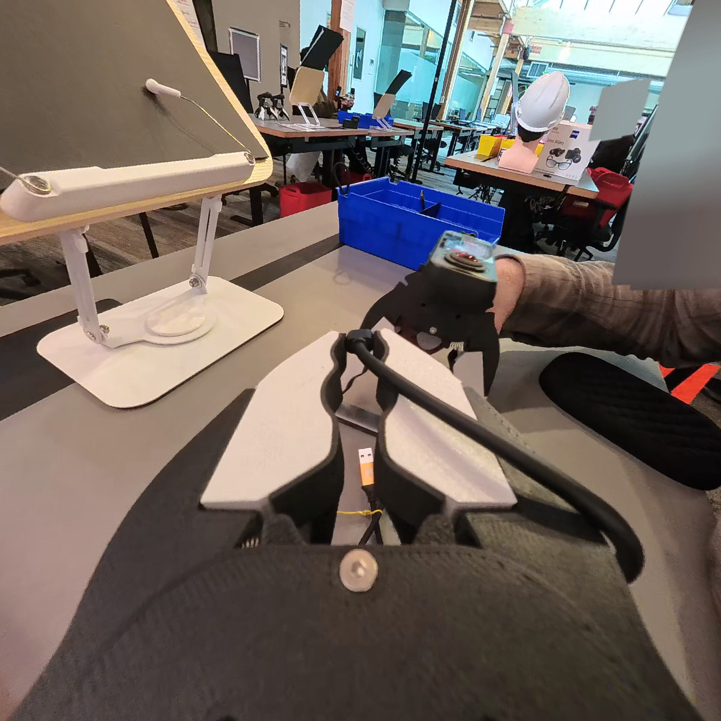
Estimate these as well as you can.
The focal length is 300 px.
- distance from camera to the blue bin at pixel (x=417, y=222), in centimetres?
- 52.2 centimetres.
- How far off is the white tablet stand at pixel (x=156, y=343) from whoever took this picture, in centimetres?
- 33.5 centimetres.
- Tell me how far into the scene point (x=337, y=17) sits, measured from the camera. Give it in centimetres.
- 335.7 centimetres.
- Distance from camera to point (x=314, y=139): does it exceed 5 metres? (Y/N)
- N.
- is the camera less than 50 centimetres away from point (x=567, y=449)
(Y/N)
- Y.
